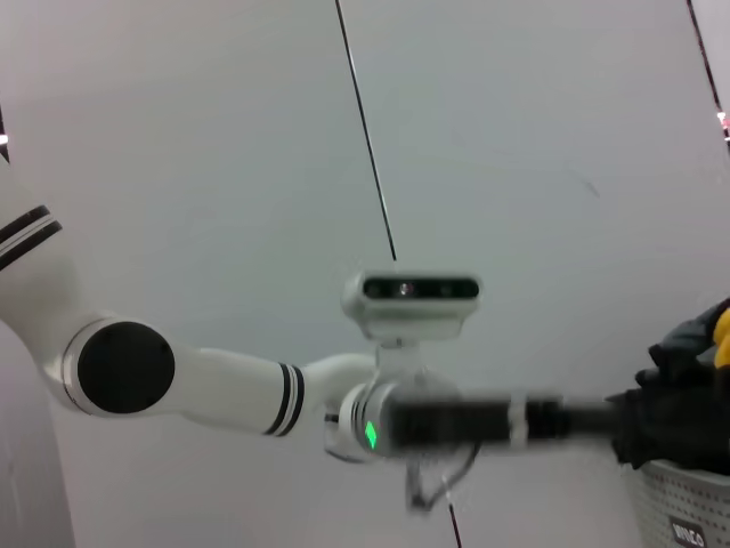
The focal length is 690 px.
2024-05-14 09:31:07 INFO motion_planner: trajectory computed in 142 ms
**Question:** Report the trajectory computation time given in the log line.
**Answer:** 142 ms

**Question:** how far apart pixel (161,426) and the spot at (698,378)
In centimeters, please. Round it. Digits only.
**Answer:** 51

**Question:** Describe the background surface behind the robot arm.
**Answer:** Plain pale grey-white surface with thin dark seams

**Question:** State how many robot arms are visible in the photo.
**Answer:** One

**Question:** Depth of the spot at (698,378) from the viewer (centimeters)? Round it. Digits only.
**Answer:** 57

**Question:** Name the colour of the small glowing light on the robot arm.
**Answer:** Green

